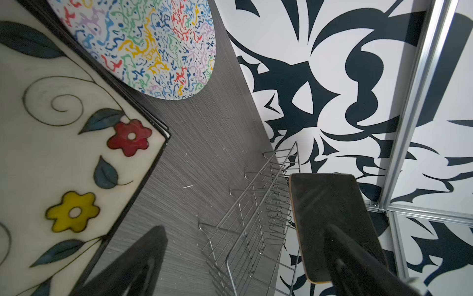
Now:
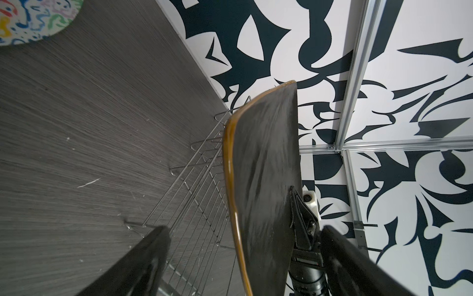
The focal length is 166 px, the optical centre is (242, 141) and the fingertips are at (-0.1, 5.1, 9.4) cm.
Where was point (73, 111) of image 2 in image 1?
[192, 137]
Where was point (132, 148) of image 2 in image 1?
[212, 168]
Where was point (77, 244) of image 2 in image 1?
[174, 228]
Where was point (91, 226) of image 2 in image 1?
[183, 218]
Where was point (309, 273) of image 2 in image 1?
out of view
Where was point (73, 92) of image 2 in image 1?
[194, 126]
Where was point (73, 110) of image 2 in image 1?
[192, 137]
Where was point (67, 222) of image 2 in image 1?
[174, 210]
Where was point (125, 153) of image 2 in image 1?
[208, 170]
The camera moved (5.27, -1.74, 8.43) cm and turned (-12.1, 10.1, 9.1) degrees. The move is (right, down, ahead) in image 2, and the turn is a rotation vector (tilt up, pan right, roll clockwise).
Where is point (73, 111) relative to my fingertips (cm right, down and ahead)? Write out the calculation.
Same point in image 1: (192, 137)
Lens distortion: small
Without the rotation = (192, 137) rotated by (12.1, -10.1, -9.1) degrees = (153, 111)
Disparity in x = 153 - 73 = 80 px
Pixels from centre = 153 - 242 = -89 px
Depth = (focal length · move right - pixels from centre · move ahead) / disparity = (166 · 5.27 - (-89) · 8.43) / 80 = (874.82 - (-750.27)) / 80 = 1625.09 / 80 = 20.3 cm
Right of the camera ≈ -20.8 cm
Down from the camera ≈ -3.4 cm
From the fingertips = (right, down, depth) - fingertips = (-20.8, -3.4, 20.3) - (-0.1, 5.1, 9.4) = (-20.7, -8.5, 10.9) cm
Would closing now pinch that exact spot? no
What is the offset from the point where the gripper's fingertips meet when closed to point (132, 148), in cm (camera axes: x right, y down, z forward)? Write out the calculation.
Same point in image 1: (212, 168)
Lens distortion: small
Without the rotation = (212, 168) rotated by (12.1, -10.1, -9.1) degrees = (183, 140)
Disparity in x = 183 - 132 = 51 px
Pixels from centre = 183 - 242 = -59 px
Depth = (focal length · move right - pixels from centre · move ahead) / disparity = (166 · 5.27 - (-59) · 8.43) / 51 = (874.82 - (-497.37)) / 51 = 1372.19 / 51 = 26.9 cm
Right of the camera ≈ -17.9 cm
Down from the camera ≈ 1.0 cm
From the fingertips = (right, down, depth) - fingertips = (-17.9, 1.0, 26.9) - (-0.1, 5.1, 9.4) = (-17.8, -4.1, 17.5) cm
Would closing now pinch that exact spot? no
